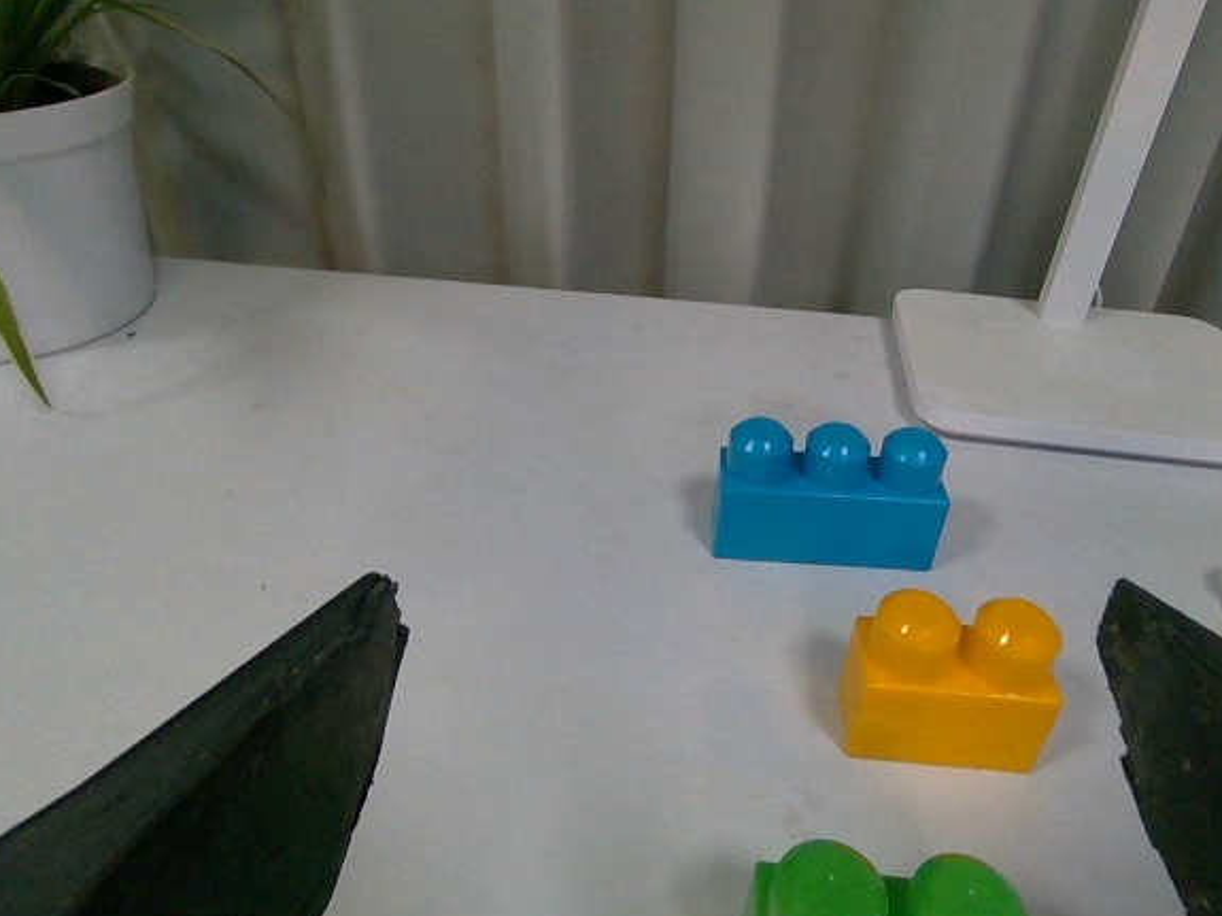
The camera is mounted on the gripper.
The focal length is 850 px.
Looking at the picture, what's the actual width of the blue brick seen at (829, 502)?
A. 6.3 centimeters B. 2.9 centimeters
A.
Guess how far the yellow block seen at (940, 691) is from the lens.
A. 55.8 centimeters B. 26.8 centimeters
B.
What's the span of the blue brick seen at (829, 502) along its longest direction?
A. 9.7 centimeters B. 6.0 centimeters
A.
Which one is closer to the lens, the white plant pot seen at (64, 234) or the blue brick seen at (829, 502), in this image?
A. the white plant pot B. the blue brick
B.
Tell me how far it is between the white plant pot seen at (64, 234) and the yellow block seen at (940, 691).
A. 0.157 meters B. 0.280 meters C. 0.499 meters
C.
